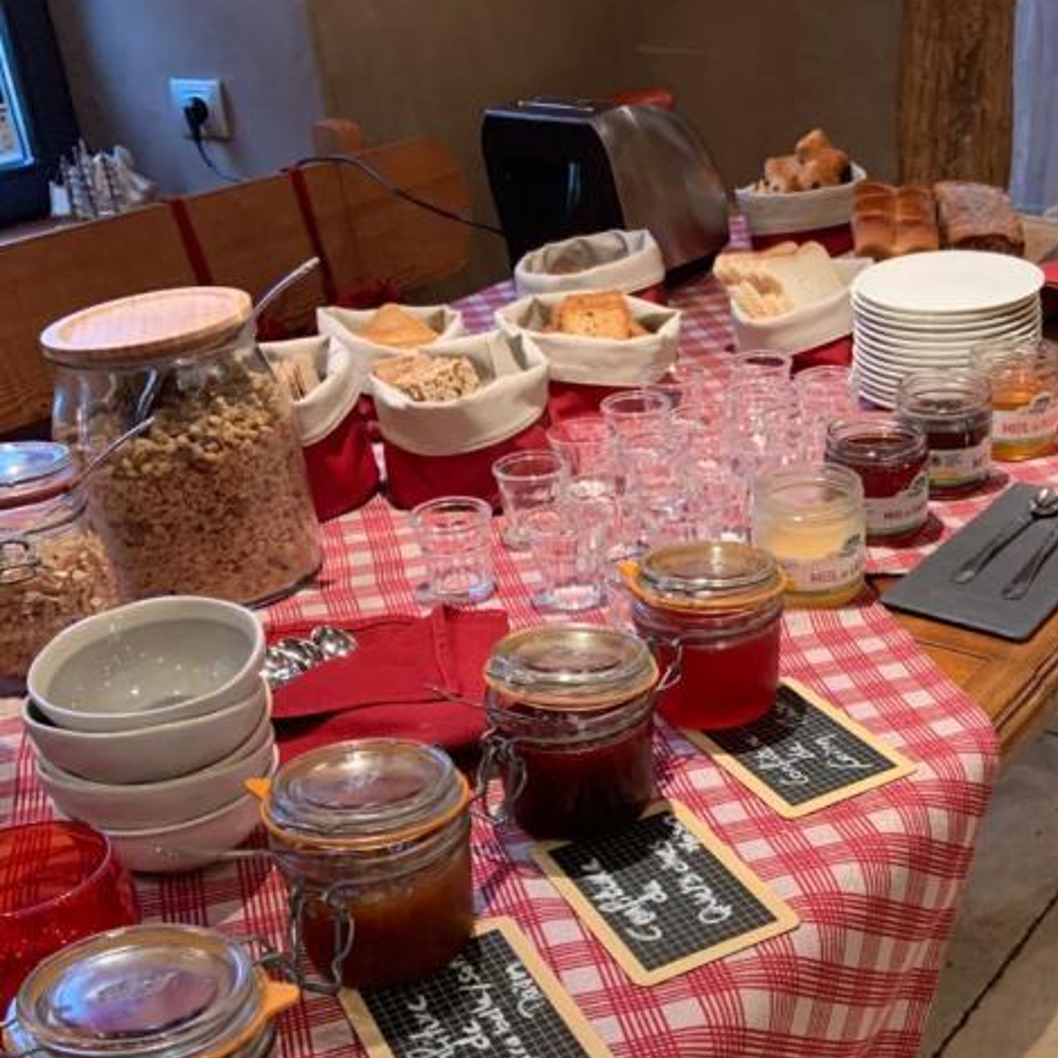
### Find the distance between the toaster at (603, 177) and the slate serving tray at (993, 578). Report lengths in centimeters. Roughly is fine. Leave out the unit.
86

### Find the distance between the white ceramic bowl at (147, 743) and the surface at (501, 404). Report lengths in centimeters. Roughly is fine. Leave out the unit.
57

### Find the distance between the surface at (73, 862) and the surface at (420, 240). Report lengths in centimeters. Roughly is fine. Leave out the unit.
159

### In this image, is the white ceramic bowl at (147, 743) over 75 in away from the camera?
No

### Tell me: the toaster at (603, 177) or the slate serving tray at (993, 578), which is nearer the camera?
slate serving tray

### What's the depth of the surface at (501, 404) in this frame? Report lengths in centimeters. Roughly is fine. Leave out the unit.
173

